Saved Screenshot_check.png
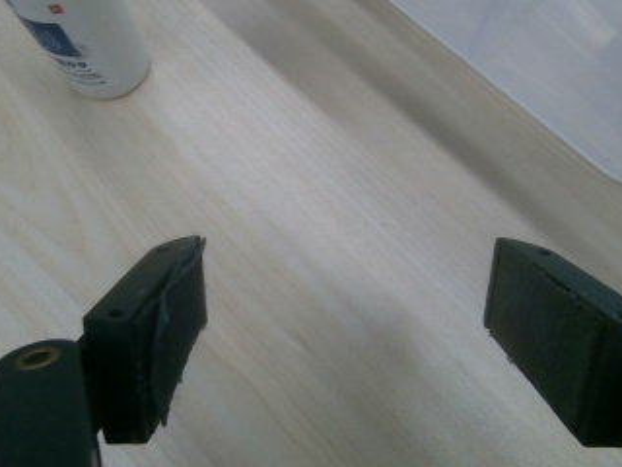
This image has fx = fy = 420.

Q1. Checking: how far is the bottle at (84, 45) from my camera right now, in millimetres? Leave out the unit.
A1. 128

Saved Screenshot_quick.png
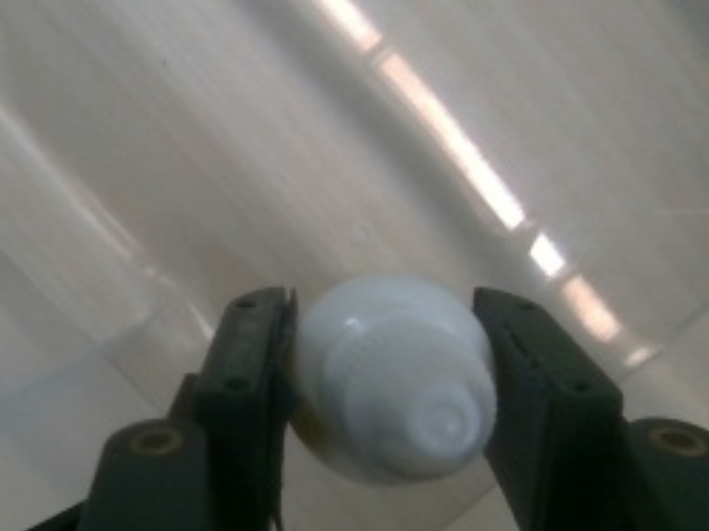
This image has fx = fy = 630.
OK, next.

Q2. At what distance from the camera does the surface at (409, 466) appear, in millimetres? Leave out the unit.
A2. 76

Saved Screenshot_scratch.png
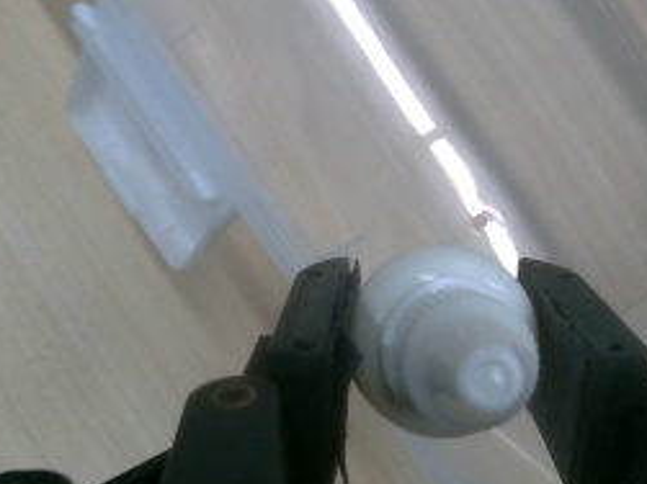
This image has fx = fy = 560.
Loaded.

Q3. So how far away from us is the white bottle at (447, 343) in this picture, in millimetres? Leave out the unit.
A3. 75

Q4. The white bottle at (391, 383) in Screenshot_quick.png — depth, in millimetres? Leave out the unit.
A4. 77

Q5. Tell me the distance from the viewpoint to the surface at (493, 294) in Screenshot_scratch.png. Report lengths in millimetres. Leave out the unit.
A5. 82

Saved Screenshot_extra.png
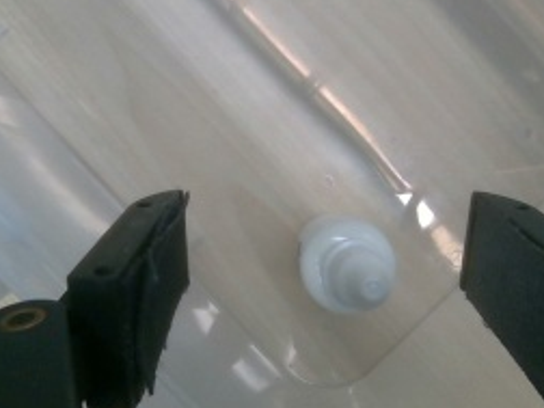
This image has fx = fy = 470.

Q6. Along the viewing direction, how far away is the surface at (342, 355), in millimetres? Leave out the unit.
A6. 208

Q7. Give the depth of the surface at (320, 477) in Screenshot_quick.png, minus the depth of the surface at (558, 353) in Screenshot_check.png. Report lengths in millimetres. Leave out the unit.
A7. 89

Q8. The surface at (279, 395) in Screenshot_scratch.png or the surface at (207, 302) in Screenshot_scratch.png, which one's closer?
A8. surface at (279, 395) in Screenshot_scratch.png

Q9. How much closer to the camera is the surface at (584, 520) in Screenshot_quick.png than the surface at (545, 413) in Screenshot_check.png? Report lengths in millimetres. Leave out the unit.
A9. 56

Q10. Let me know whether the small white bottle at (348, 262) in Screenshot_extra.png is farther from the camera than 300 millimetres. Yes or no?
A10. no

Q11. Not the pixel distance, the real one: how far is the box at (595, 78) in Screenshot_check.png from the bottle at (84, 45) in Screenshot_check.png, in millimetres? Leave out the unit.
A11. 188

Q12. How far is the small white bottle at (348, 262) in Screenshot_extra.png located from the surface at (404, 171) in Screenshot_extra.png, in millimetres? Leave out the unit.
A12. 69

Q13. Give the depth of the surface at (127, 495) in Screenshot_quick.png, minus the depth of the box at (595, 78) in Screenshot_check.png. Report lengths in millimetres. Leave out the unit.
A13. -110

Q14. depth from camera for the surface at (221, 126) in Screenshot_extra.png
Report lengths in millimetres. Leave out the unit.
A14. 204

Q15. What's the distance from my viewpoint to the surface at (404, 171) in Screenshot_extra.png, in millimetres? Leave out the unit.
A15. 206

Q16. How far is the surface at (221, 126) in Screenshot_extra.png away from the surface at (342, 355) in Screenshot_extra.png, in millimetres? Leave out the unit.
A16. 113

